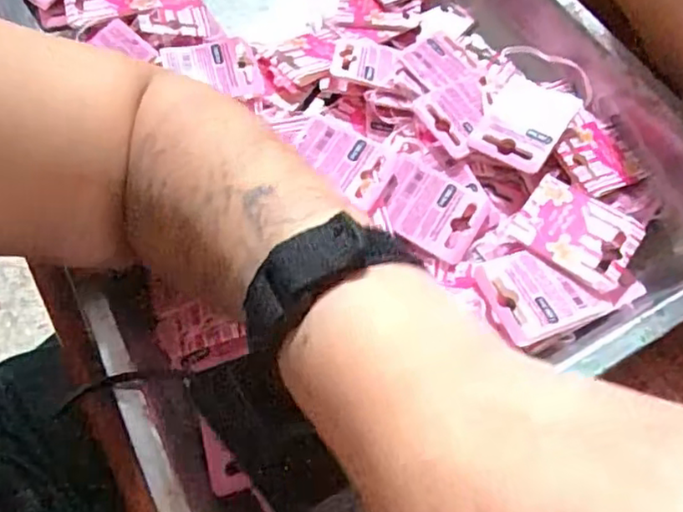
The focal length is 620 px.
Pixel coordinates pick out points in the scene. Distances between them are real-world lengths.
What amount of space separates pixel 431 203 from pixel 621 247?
0.335 feet

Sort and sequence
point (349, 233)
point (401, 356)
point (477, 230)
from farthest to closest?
point (477, 230) → point (349, 233) → point (401, 356)

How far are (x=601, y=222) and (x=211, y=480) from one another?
0.238 m

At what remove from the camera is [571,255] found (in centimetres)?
34.1

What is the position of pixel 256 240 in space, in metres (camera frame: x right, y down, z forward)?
(-0.029, -0.006, 0.208)

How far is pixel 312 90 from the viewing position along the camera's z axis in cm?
38.8

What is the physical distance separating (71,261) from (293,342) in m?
0.141

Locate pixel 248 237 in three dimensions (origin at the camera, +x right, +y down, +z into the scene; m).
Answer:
(-0.032, -0.007, 0.211)

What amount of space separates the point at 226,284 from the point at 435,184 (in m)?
0.182

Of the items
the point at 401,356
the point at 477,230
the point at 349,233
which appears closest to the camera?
the point at 401,356

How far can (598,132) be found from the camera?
1.255 ft

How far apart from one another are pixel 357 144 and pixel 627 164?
16.6 cm

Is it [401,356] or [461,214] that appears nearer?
[401,356]

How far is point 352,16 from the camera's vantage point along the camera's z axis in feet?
1.393

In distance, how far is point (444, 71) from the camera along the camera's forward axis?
396 millimetres

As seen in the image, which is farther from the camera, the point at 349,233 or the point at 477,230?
the point at 477,230

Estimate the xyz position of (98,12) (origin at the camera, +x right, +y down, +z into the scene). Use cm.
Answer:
(-15.9, -15.9, 38.4)

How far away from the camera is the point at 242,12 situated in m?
0.432

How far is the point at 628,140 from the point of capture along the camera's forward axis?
0.393m

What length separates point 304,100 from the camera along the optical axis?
388 millimetres

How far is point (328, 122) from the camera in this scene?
0.370 meters

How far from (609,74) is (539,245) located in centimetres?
13.7
